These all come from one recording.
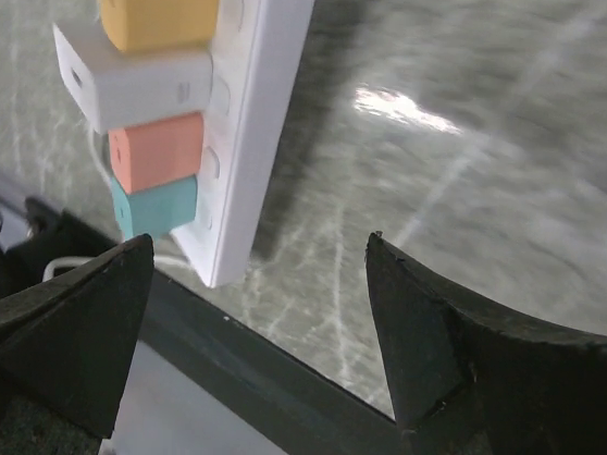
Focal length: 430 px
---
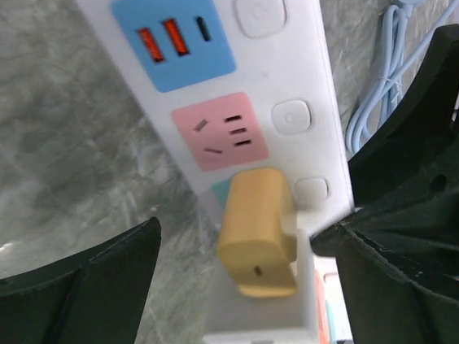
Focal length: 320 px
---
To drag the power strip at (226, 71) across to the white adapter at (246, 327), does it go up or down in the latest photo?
Down.
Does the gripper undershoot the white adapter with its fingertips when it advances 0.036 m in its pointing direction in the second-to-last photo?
Yes.
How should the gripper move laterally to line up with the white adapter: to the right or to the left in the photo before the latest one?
Left.
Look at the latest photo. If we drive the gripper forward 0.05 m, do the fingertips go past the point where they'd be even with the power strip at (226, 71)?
Yes.
